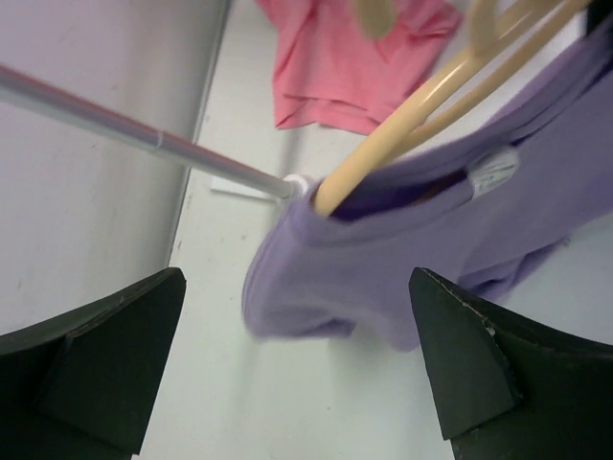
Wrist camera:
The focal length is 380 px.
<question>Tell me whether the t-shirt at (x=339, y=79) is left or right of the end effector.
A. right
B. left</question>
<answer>A. right</answer>
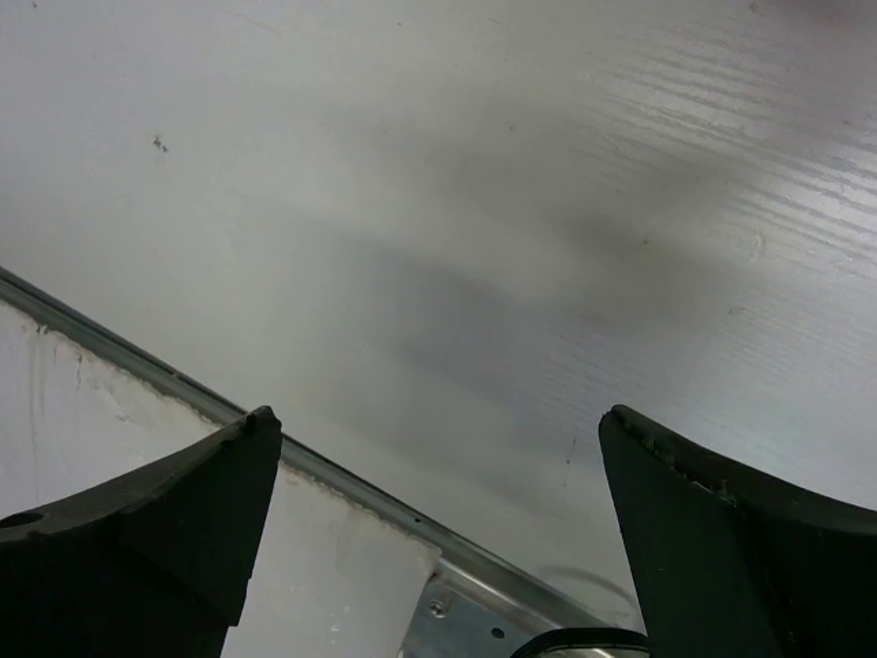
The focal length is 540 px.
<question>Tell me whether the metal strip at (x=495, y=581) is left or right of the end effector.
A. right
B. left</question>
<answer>A. right</answer>
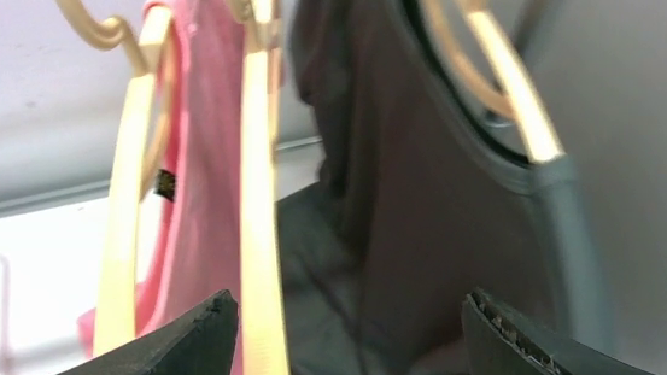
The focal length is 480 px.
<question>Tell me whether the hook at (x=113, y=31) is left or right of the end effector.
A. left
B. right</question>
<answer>A. left</answer>
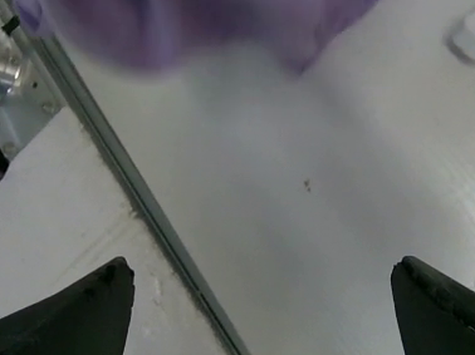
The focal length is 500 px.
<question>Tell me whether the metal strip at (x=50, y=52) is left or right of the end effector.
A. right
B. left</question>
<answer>B. left</answer>
